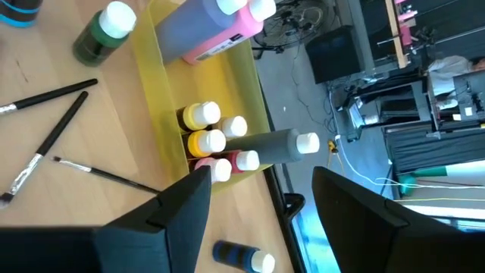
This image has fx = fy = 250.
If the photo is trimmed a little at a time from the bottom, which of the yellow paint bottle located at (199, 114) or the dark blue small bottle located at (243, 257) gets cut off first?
the dark blue small bottle

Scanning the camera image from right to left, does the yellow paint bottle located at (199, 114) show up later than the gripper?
yes

